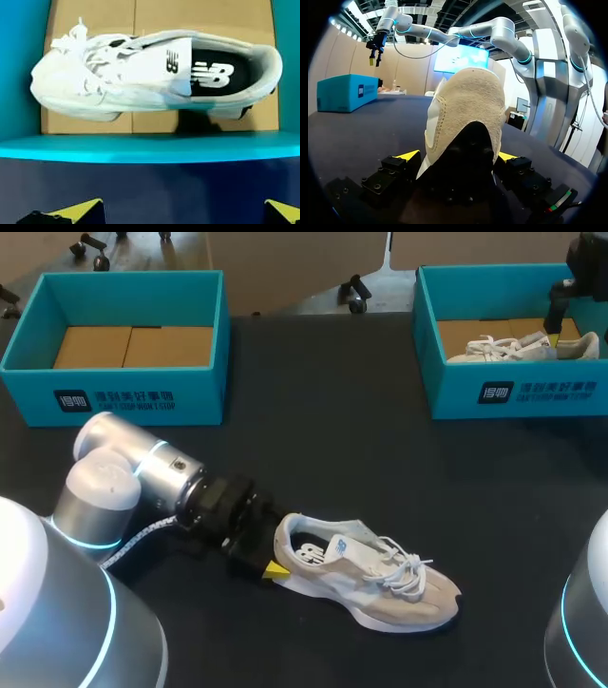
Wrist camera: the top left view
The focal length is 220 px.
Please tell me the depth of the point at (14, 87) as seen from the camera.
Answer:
24.5 centimeters
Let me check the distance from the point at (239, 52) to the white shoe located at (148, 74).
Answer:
10.4 centimeters
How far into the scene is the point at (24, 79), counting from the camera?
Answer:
26.8 centimeters
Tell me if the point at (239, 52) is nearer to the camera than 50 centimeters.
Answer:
yes
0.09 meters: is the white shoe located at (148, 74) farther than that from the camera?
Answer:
yes
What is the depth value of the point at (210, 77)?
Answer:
24.2 centimeters
